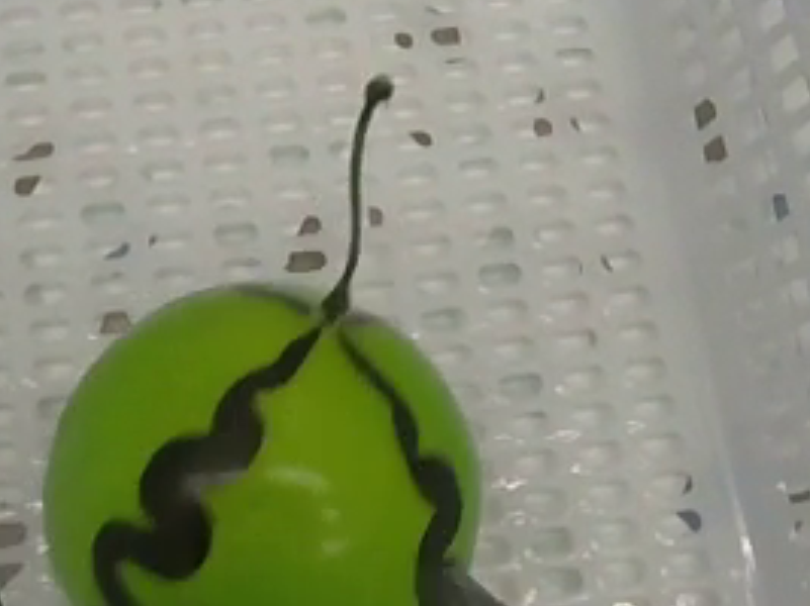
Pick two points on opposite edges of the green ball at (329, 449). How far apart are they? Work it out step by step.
True size ≈ 6.4 cm
Edges: (178, 300), (445, 564)
Apparent size = √((445 − 178)² + (564 − 300)²) = 375 px
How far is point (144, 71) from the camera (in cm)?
30.4
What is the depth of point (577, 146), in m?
0.303
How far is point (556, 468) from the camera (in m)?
0.282
